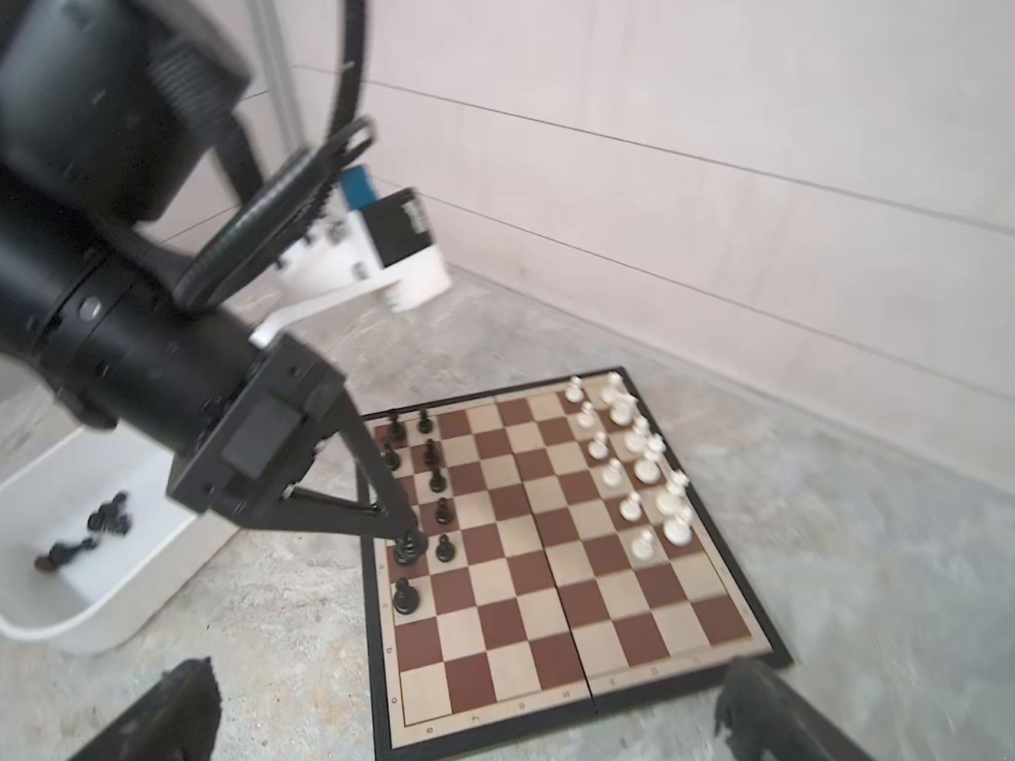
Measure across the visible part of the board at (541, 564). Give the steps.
Real size ≈ 28.2 cm
Endpoints: (494, 390), (584, 719)
Size in pixels = √((584 - 494)² + (719 - 390)²) = 341 px
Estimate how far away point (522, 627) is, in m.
0.379
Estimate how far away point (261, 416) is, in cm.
17.9
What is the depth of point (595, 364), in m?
0.582
